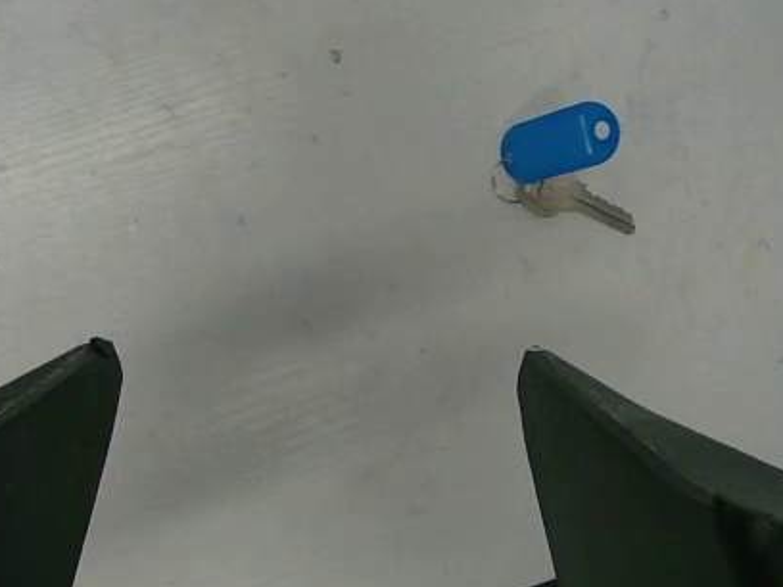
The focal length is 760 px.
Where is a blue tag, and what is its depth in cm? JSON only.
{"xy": [570, 139], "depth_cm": 26.2}
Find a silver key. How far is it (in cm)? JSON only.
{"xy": [555, 196], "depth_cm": 29.4}
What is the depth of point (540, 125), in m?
0.27
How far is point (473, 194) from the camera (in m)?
0.29
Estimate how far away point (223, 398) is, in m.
0.28
